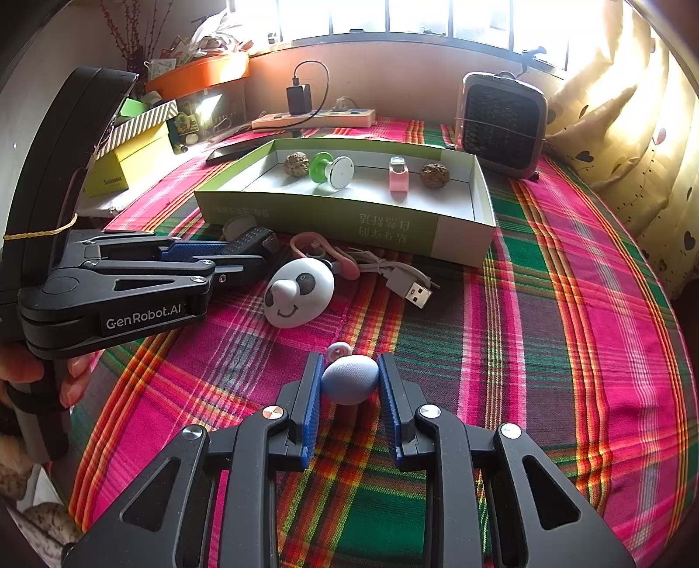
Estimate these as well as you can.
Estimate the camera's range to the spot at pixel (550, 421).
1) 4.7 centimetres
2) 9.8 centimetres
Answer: 2)
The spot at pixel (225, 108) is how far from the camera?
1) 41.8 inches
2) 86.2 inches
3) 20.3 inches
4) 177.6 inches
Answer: 3)
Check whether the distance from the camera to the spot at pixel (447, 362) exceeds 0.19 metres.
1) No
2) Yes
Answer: 1)
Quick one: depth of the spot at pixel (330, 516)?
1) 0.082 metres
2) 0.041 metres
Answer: 1)
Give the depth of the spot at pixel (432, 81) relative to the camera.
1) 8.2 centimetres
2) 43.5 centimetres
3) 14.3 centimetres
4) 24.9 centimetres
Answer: 2)
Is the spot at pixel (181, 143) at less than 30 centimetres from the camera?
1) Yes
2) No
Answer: 2)
